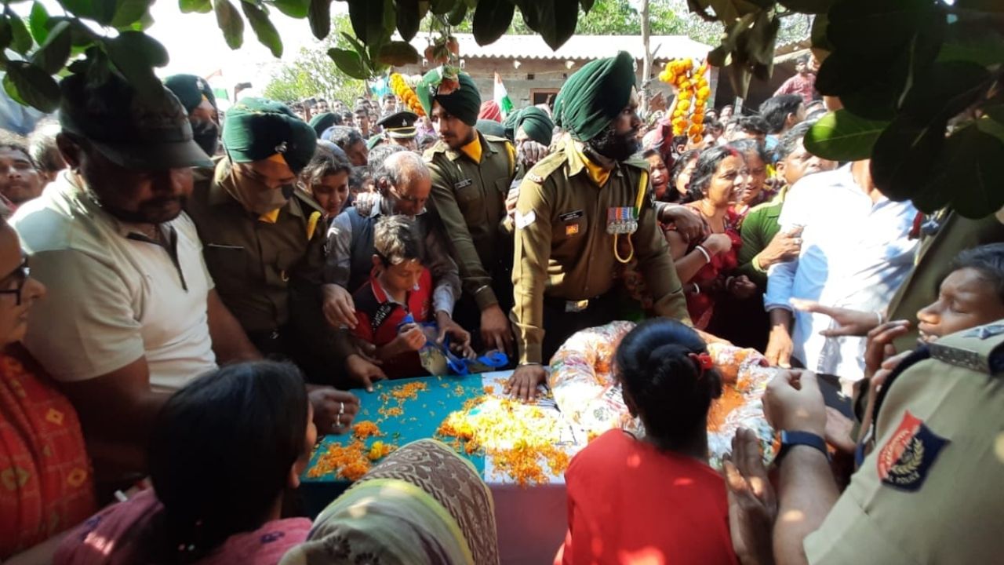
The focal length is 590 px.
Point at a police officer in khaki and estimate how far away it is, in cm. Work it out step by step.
Position in the image: (585, 224)
Endpoints: (528, 398), (621, 51)
Size in pixels = sqrt((621 - 528)^2 + (398 - 51)^2) = 359 px
Real size: about 95.4 cm
Depth = focal length * real size / size in pixels = 590 * 95.4 / 359 = 156.8 cm
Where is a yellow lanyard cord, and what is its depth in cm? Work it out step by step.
Position in the image: (638, 210)
Endpoints: (620, 261), (646, 171)
Size in pixels = sqrt((646 - 620)^2 + (261 - 171)^2) = 94 px
Real size: about 25.9 cm
Depth = focal length * real size / size in pixels = 590 * 25.9 / 94 = 162.6 cm
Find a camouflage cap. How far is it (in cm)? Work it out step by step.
Position in the image: (129, 125)
Endpoints: (60, 89), (212, 163)
Size in pixels = sqrt((212 - 60)^2 + (163 - 89)^2) = 169 px
Real size: about 29.4 cm
Depth = focal length * real size / size in pixels = 590 * 29.4 / 169 = 102.6 cm
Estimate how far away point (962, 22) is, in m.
0.56
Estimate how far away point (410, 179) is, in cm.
172.0
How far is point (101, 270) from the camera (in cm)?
100.9
